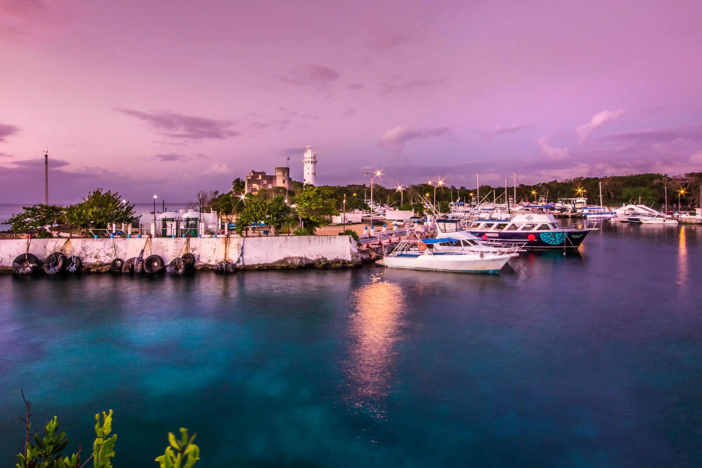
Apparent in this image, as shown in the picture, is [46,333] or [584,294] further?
[584,294]

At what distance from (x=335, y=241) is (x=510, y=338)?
21.6 metres

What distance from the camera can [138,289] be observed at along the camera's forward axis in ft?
113

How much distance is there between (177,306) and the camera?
1186 inches

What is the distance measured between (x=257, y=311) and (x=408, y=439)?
16.4 meters

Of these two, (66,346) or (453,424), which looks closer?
(453,424)

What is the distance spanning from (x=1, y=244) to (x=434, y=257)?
3952 cm

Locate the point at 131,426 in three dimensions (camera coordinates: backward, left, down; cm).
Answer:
(-1543, 766, 664)

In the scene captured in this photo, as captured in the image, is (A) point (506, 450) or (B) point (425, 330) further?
(B) point (425, 330)

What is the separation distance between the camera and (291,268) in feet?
142

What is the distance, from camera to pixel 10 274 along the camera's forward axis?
37938 millimetres

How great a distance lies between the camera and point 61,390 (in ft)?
57.6

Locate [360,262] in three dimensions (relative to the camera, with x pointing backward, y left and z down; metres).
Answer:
(-45.40, -0.68, 2.76)

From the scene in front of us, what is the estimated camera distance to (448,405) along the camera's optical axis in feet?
57.7

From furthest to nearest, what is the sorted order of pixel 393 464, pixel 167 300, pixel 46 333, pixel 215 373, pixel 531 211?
1. pixel 531 211
2. pixel 167 300
3. pixel 46 333
4. pixel 215 373
5. pixel 393 464

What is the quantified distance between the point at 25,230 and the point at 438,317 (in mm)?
40846

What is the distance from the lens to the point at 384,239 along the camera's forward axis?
54654mm

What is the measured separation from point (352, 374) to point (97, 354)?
12551mm

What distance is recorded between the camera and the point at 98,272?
130ft

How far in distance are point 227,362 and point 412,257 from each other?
82.5ft

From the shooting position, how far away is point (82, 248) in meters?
39.9

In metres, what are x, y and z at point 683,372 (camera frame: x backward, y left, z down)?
(-21.40, -14.15, 5.91)

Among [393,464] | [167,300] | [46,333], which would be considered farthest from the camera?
[167,300]
